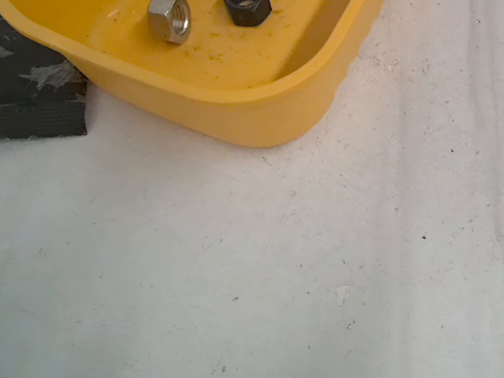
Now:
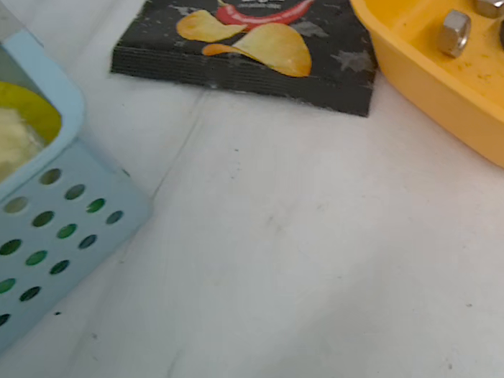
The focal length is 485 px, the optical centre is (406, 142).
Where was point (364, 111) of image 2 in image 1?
[80, 128]
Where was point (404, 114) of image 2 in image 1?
[130, 120]
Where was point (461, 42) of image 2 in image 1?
[181, 26]
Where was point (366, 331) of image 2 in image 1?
[121, 370]
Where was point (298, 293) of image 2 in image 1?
[28, 360]
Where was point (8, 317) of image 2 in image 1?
out of view
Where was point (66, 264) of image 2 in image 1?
out of view
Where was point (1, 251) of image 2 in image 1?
out of view
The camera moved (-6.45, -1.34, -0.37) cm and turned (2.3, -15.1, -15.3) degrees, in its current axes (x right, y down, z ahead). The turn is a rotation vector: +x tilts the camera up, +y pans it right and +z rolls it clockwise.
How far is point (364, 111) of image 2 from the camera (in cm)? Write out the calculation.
Match in image 1: (80, 128)
Lens distortion: small
With the camera's turn undone = (80, 128) rotated by (-2.3, 15.1, 15.3) degrees = (251, 89)
Parallax in x = 251 - 364 = -113 px
Pixels from centre = 251 - 406 = -155 px
Depth = (focal length · move right - pixels from centre · move ahead) / parallax = (485 · (-6.45) - (-155) · (-0.37)) / (-113) = (-3128.25 - 57.35) / (-113) = -3185.6 / (-113) = 28.2 cm
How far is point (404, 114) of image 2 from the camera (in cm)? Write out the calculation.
Match in image 1: (130, 120)
Lens distortion: small
With the camera's turn undone = (130, 120) rotated by (-2.3, 15.1, 15.3) degrees = (291, 92)
Parallax in x = 291 - 404 = -113 px
Pixels from centre = 291 - 406 = -115 px
Depth = (focal length · move right - pixels from centre · move ahead) / parallax = (485 · (-6.45) - (-115) · (-0.37)) / (-113) = (-3128.25 - 42.55) / (-113) = -3170.8 / (-113) = 28.1 cm
